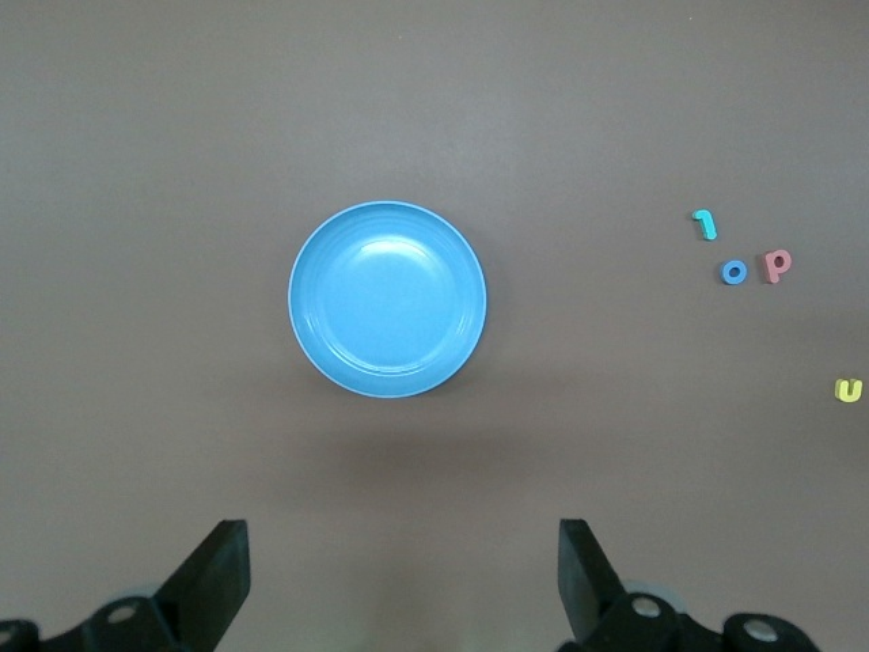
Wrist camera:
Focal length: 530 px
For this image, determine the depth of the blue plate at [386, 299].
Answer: 54.3 cm.
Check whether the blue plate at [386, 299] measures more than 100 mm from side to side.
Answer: Yes.
